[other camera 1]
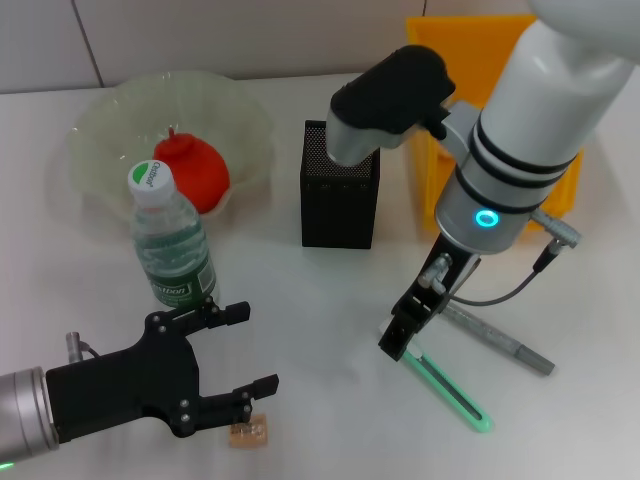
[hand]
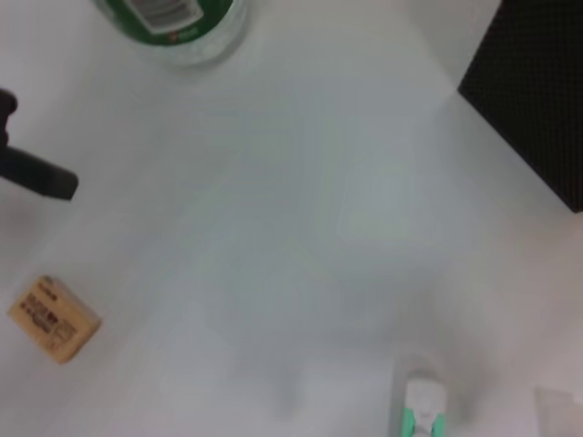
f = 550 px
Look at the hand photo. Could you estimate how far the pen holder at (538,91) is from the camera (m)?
0.181m
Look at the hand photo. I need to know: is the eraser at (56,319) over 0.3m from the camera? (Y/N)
N
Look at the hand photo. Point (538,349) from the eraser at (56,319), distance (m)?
0.196m
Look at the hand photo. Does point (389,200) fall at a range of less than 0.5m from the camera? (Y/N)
Y
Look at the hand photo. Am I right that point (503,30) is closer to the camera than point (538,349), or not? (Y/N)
Y
